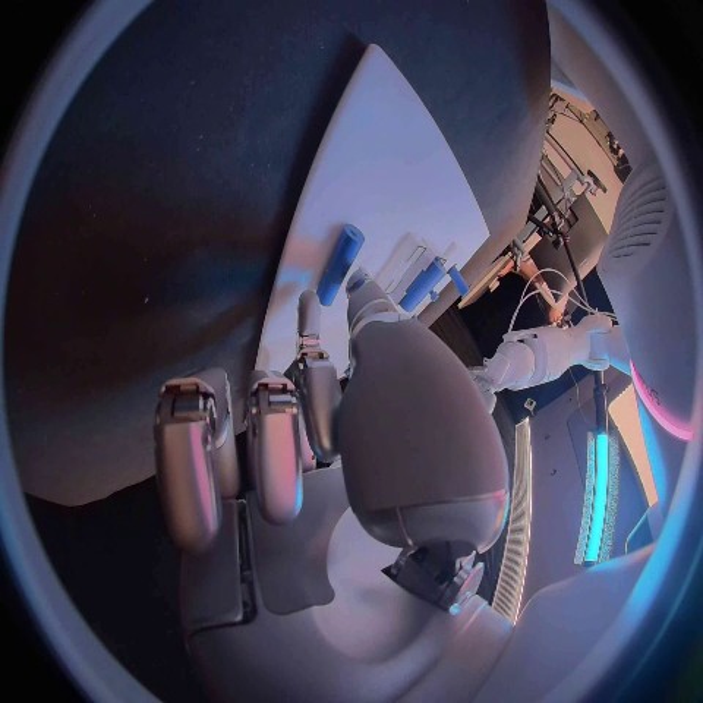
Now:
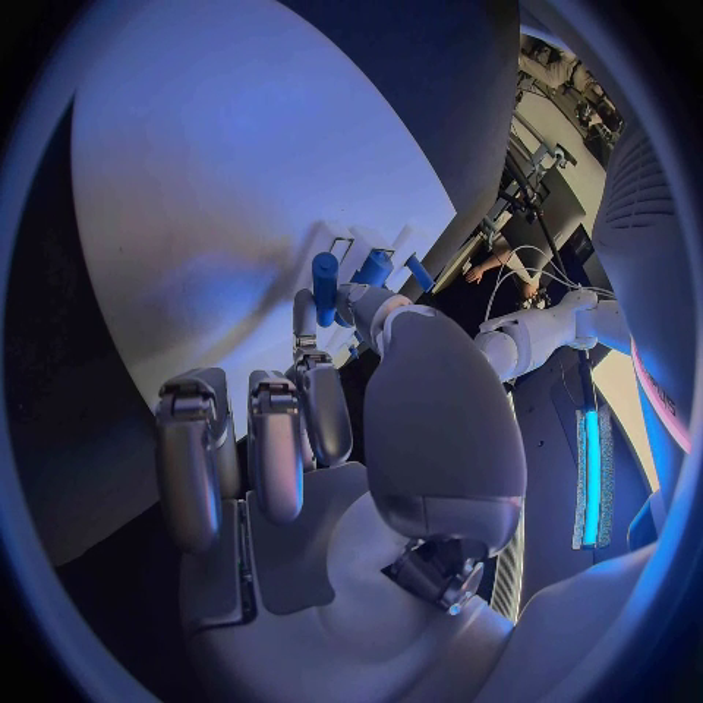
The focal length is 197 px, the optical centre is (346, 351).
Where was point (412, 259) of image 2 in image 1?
[453, 269]
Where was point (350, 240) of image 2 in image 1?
[423, 248]
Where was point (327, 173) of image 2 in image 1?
[418, 203]
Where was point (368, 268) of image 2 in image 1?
[430, 271]
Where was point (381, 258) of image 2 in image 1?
[439, 264]
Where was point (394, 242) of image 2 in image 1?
[445, 252]
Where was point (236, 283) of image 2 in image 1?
[353, 260]
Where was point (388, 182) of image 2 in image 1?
[448, 211]
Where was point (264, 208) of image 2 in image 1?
[384, 217]
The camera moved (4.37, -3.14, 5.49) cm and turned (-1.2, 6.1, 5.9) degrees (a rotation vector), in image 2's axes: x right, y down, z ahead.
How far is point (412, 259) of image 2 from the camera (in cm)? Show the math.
Same point in image 1: (453, 269)
Lens distortion: too large to triangulate
Estimated depth ≈ 23.8 cm
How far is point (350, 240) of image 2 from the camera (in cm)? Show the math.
Same point in image 1: (423, 248)
Lens distortion: too large to triangulate
Estimated depth ≈ 11.9 cm
